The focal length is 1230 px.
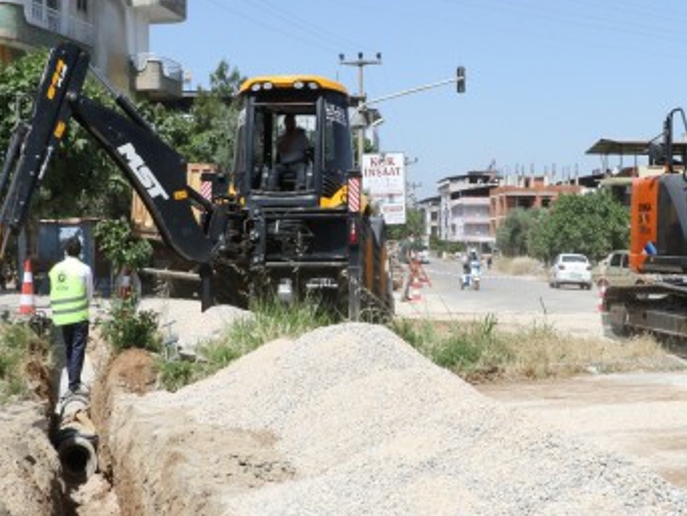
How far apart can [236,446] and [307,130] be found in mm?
7703

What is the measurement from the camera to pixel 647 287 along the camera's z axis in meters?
16.6

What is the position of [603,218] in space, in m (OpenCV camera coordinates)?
(15.57, -2.35, 73.15)

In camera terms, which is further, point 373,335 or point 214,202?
point 214,202

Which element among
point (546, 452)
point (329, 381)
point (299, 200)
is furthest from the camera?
point (299, 200)

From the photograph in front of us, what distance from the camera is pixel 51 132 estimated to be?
13607mm

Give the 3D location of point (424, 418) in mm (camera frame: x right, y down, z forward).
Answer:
(468, 931, 7111)

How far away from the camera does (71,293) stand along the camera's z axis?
1158 cm

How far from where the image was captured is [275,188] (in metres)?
14.9

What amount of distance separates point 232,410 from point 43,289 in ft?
63.0

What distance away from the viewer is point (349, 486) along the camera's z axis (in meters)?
6.34

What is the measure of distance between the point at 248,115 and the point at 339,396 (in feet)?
22.9

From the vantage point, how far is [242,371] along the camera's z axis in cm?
999

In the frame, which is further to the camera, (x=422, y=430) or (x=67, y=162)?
(x=67, y=162)

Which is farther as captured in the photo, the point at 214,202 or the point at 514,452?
the point at 214,202

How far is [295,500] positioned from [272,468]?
3.15 feet

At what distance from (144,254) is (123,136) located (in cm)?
921

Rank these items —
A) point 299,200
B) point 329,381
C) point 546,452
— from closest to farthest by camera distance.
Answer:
point 546,452
point 329,381
point 299,200

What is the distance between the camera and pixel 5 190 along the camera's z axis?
541 inches

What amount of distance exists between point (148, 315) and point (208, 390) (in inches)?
114

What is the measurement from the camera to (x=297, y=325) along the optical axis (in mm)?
12074

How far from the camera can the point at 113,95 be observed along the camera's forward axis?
1445 centimetres

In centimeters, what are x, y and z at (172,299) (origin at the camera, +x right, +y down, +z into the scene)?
(-247, 60, 1792)
